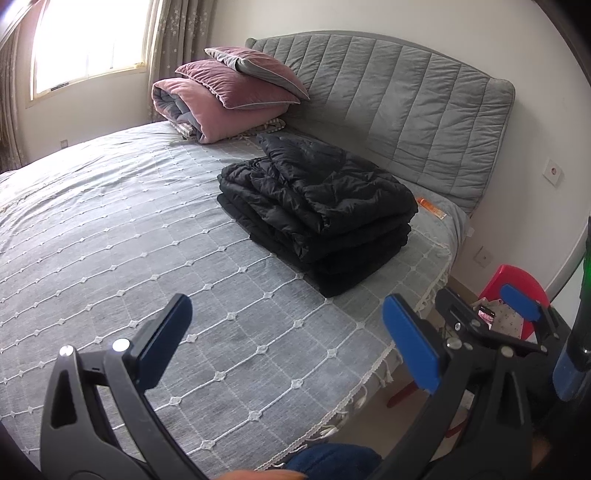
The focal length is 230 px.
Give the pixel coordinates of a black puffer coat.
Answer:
(318,207)

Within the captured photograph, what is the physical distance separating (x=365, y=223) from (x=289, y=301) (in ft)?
0.66

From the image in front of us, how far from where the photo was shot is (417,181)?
80.0cm

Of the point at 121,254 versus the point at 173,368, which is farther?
the point at 121,254

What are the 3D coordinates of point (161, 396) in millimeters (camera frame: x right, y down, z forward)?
(-159, 204, 205)

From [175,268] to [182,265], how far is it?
1.7 cm

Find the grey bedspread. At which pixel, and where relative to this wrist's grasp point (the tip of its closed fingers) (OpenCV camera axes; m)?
[129,236], offset (-0.345, -0.032, 0.287)

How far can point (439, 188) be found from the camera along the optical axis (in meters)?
0.74

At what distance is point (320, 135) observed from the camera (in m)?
1.05

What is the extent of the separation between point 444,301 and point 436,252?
489 millimetres

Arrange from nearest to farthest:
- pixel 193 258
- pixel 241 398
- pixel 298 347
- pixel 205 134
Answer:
pixel 241 398
pixel 298 347
pixel 193 258
pixel 205 134

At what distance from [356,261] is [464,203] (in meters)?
0.66

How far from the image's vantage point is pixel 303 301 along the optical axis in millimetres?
387

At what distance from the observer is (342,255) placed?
418 millimetres

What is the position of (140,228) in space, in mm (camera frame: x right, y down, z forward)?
(-335, -16, 449)

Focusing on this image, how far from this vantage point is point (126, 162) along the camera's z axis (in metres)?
0.72

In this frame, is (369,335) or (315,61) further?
(315,61)

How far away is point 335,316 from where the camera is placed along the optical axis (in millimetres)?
371

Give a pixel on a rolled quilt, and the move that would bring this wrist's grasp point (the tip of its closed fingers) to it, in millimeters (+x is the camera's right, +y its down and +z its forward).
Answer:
(213, 120), offset (-313, -525, 722)

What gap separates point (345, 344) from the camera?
328 millimetres
